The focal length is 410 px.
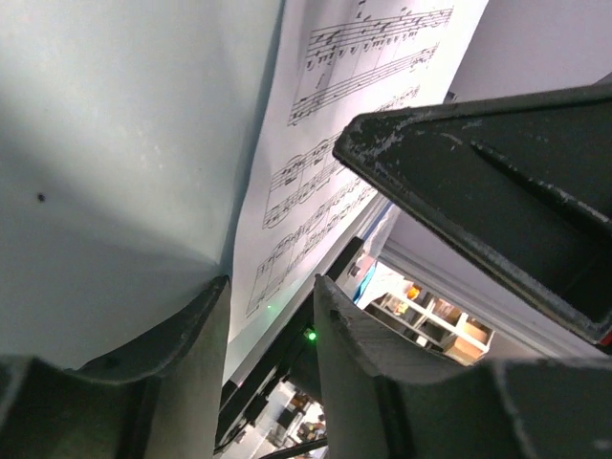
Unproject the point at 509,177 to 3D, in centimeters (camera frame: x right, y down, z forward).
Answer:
(5.0, -1.3, 10.6)

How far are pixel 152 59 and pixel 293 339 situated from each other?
26.2 centimetres

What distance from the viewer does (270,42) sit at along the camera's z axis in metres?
0.10

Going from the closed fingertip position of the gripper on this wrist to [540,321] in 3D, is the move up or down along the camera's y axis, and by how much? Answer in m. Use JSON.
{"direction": "down", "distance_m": 0.120}

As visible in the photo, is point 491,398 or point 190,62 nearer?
point 491,398

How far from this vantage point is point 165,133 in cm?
8.0

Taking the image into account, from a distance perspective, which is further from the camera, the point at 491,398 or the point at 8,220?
the point at 8,220

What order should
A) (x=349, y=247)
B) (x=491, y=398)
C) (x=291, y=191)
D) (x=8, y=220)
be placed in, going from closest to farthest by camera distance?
(x=491, y=398), (x=8, y=220), (x=291, y=191), (x=349, y=247)

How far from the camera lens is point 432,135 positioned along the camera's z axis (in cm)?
10.6

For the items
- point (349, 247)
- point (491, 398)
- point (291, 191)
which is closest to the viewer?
point (491, 398)

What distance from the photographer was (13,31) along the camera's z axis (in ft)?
0.15

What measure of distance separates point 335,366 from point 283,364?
232 mm

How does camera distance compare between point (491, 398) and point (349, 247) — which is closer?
point (491, 398)

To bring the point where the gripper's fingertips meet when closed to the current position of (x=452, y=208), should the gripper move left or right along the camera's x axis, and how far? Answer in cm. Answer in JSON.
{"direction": "right", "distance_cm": 5.0}

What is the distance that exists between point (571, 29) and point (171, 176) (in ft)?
1.30

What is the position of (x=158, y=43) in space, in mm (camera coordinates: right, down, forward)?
(-25, -31, 67)

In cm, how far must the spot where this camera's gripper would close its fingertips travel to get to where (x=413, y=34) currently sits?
13.1

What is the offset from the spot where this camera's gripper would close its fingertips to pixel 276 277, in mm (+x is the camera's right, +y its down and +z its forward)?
(-2, 6, 60)

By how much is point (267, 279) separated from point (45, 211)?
137 mm

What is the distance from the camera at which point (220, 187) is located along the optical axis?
0.360 ft

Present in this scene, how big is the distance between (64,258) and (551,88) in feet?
1.46

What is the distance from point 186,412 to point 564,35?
0.43 metres

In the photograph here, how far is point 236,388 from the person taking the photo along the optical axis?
0.27 metres

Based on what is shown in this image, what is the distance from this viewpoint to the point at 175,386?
0.196 feet

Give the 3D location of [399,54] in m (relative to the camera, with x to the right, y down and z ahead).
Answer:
(0.042, -0.079, 0.189)

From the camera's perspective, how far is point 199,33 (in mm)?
74

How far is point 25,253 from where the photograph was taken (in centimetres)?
6.5
